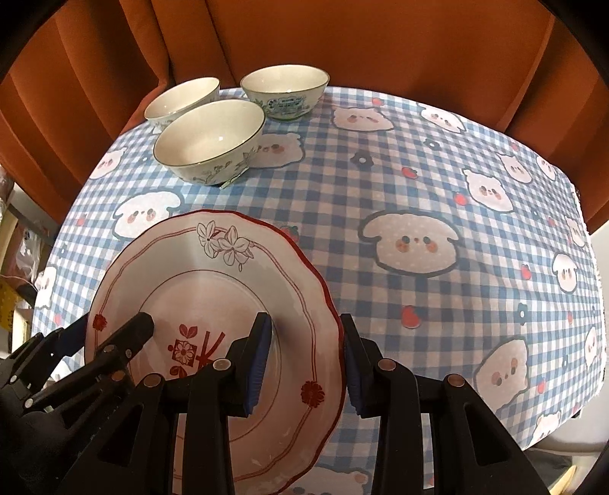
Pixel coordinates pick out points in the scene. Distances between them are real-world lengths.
The distance from point (491,221) to point (244,64) is 494 mm.
The image puts point (282,349) at a depth of 113 mm.
Measured from the camera, point (318,286) is 107 mm away.
Of the two, point (244,64) and point (491,221), the farther is point (244,64).
Seen from the camera, of point (311,446) and point (196,158) the further one is point (196,158).
The z-distance from the camera to point (191,302) is 135 mm.
